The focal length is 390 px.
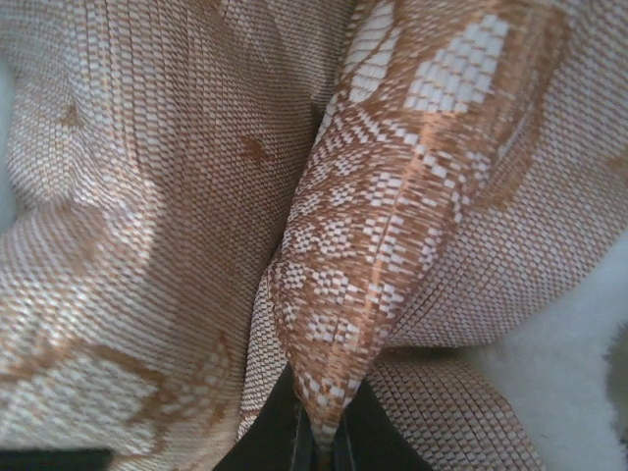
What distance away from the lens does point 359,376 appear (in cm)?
7.2

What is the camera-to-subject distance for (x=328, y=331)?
7.4 cm

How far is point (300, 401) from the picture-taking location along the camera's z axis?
6.9 centimetres

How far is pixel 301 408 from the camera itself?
6.8cm

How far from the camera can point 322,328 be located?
7.5 cm

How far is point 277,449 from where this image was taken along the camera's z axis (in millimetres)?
55

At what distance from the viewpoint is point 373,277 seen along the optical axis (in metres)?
0.074

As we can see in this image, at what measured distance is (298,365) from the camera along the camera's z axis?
7.5cm
